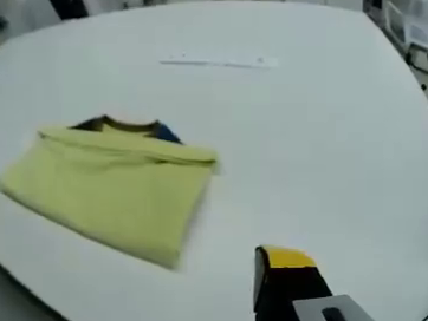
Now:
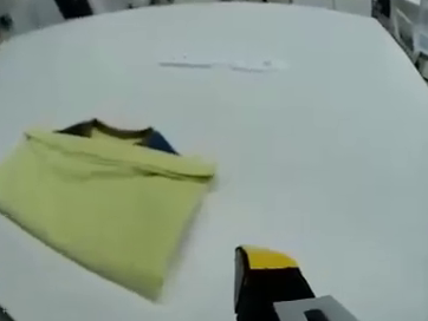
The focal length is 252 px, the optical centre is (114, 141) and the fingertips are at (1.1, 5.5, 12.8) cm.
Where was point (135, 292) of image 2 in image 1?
[154, 263]
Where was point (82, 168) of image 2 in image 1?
[97, 159]
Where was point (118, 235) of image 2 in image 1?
[136, 216]
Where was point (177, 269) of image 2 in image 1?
[190, 242]
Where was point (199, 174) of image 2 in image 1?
[203, 159]
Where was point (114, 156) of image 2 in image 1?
[125, 147]
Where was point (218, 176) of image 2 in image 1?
[220, 161]
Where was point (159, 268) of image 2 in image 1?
[174, 242]
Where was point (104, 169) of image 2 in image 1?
[118, 159]
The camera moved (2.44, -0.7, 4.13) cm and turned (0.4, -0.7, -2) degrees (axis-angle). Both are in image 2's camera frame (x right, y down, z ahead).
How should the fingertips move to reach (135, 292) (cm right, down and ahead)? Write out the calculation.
Same point in image 1: (154, 263)
Lens distortion: too large to triangulate
Estimated depth ≈ 22.4 cm
Right of the camera ≈ 2.2 cm
Down from the camera ≈ 15.4 cm
Offset = (right, down, depth) − fingertips = (2.2, 15.4, 22.4) − (1.1, 5.5, 12.8) = (1.1, 9.9, 9.6) cm
Is that point where the fingertips would close? no
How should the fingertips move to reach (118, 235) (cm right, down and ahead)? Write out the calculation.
Same point in image 1: (136, 216)
Lens distortion: small
Corrected for the turn = (136, 216) rotated by (-0.4, 0.7, 2) degrees = (136, 219)
Shift in x = 136 − 118 = 18 px
Pixels from centre = 136 − 114 = 22 px
Depth = (focal length × move right − pixels from centre × move ahead) ÷ shift = (252 × 2.44 − 22 × 4.13) ÷ 18 = (614.88 − 90.86) ÷ 18 = 524.02 ÷ 18 = 29.1 cm
Right of the camera ≈ 0.6 cm
Down from the camera ≈ 11.4 cm
Offset = (right, down, depth) − fingertips = (0.6, 11.4, 29.1) − (1.1, 5.5, 12.8) = (-0.5, 5.9, 16.3) cm
Is that point where the fingertips would close? no
